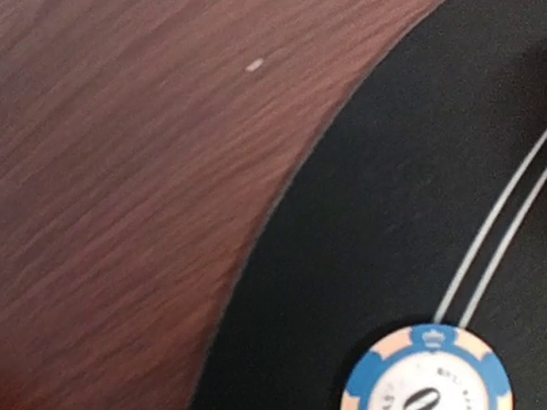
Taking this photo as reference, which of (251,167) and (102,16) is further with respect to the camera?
(102,16)

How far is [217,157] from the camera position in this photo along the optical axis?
119 millimetres

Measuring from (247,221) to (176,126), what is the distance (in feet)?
0.113

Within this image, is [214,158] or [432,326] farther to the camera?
[214,158]

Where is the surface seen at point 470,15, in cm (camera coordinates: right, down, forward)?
(5.8, -5.7, 11.9)

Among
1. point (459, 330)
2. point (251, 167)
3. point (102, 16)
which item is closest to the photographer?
point (459, 330)

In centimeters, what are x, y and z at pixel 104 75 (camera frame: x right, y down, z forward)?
(-5.2, -4.2, 13.2)

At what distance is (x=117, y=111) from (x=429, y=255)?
9.5cm

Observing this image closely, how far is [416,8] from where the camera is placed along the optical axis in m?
0.124

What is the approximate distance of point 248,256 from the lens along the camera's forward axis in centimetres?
11.0

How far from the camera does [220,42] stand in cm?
12.9

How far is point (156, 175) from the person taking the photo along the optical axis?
12.0cm

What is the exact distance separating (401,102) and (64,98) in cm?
10.1

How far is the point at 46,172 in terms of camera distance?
12.6cm

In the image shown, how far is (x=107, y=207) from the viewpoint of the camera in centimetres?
11.9

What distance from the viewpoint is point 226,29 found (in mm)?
130

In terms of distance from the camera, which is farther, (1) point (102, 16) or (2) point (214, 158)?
(1) point (102, 16)

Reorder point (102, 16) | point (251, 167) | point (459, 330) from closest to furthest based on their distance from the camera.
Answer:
point (459, 330) < point (251, 167) < point (102, 16)

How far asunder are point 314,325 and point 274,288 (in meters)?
0.013

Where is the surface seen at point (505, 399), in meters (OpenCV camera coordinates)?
(0.054, 0.043, 0.089)

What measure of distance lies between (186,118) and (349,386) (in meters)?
0.081

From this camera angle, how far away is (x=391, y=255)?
0.341 feet

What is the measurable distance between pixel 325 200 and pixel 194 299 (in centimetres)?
4.0
